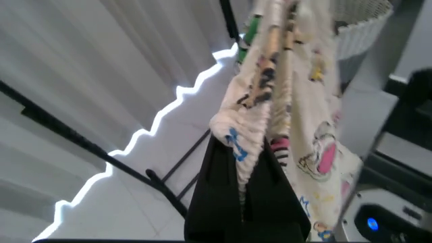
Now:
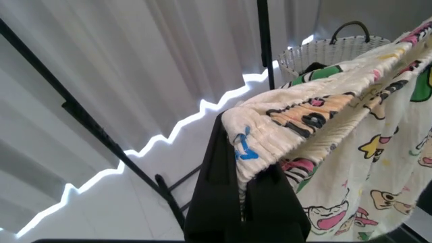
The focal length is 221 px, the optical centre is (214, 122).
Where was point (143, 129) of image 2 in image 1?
[123, 127]
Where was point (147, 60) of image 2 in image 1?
[110, 55]
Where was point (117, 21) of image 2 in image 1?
[67, 18]
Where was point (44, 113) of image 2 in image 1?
[11, 131]
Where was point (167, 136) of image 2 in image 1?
[148, 129]
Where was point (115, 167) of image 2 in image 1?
[103, 170]
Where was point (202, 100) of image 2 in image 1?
[178, 87]
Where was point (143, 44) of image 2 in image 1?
[101, 38]
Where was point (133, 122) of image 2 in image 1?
[110, 122]
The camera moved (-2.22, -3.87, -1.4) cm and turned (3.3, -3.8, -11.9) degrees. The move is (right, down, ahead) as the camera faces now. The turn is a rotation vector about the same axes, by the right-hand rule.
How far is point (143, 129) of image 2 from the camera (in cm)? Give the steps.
Same point in image 1: (123, 127)
Lens distortion: small
Corrected for the turn = (123, 127) rotated by (-3.3, 3.8, 11.9) degrees = (139, 122)
Shift in y = 122 − 129 = -7 px, too small to triangulate
Estimated depth ≈ 135.6 cm
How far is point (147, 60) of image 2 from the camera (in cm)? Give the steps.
Same point in image 1: (110, 55)
Lens distortion: small
Corrected for the turn = (110, 55) rotated by (-3.3, 3.8, 11.9) degrees = (143, 53)
Shift in y = 53 − 60 = -7 px, too small to triangulate
Estimated depth ≈ 116.1 cm
